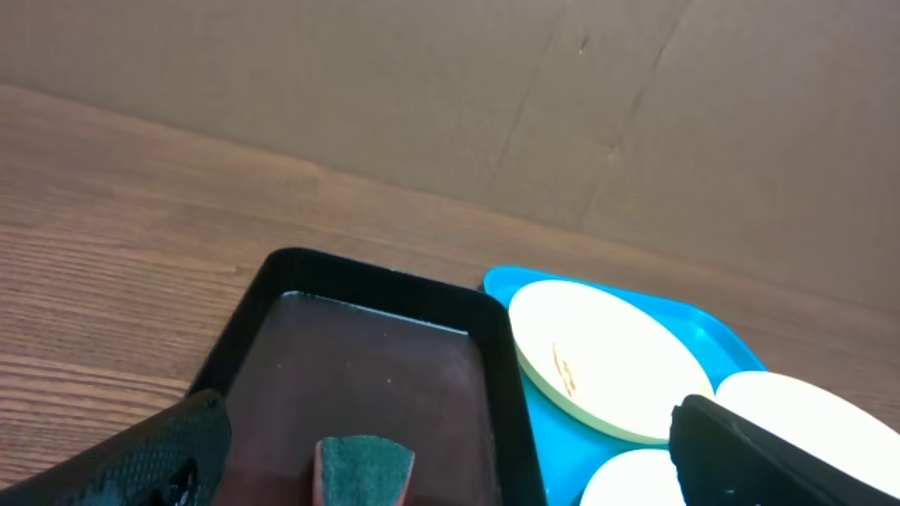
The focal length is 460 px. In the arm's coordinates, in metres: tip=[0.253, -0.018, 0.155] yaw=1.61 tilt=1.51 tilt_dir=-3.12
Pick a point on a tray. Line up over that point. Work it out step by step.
Tray: pixel (363, 349)
Going straight down, the gripper lands: below the image
Offset right in the image ≈ -0.013 m
Offset up in the image ≈ 0.188 m
Image right, in the arm's axes = (cos(yaw), sin(yaw)) = (cos(1.61), sin(1.61)) = (-0.039, 0.999)
Image up, in the arm's axes = (-sin(yaw), cos(yaw)) = (-0.999, -0.039)
Move = offset right × image right + offset up × image up = -0.013 × (-0.039, 0.999) + 0.188 × (-0.999, -0.039) = (-0.187, -0.020) m
Goal = tip + move = (0.253, -0.018) + (-0.187, -0.020) = (0.066, -0.038) m
Length of the move = √((-0.187)² + (-0.020)²) = 0.188 m
Lined up already (within 0.02 m)? 0.188 ≥ 0.02, so no
